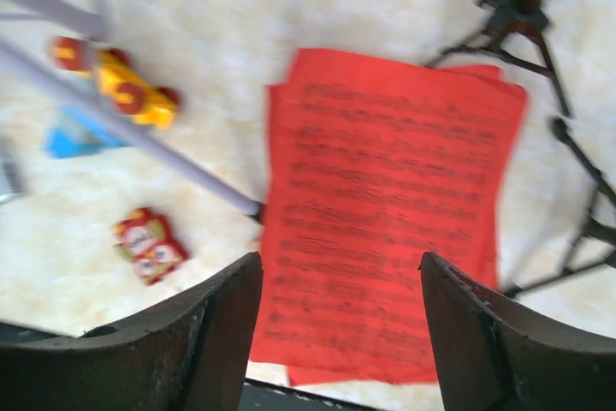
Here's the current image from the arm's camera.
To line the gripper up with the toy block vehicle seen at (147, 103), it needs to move 6.8in to the left.
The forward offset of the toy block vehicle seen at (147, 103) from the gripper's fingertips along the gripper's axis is 7.7in.
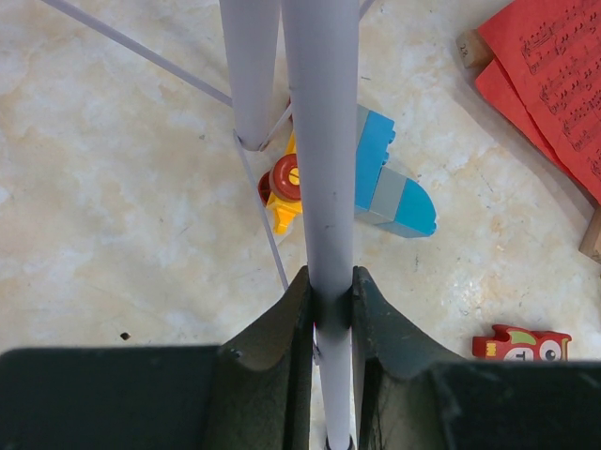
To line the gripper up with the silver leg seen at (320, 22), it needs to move 0.1in to the left.
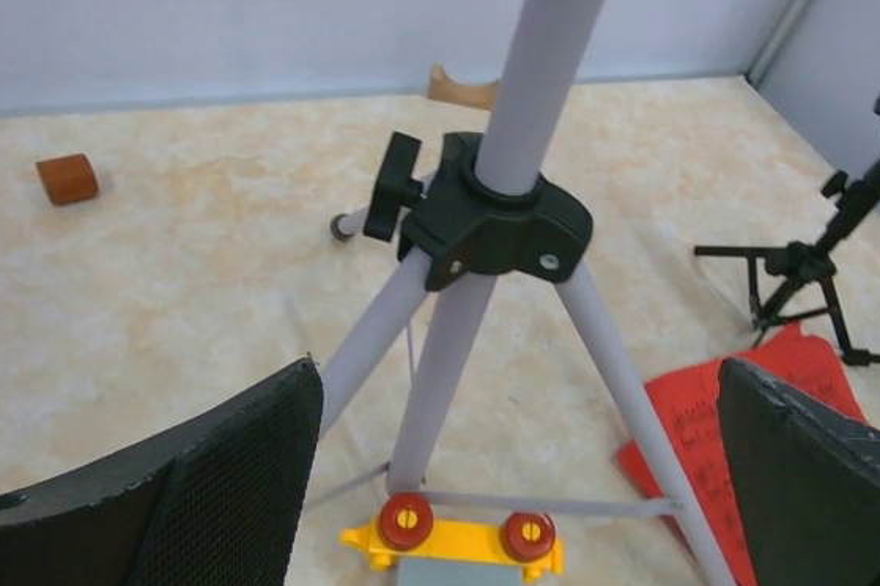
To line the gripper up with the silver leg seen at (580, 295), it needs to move 0.8in to the right.
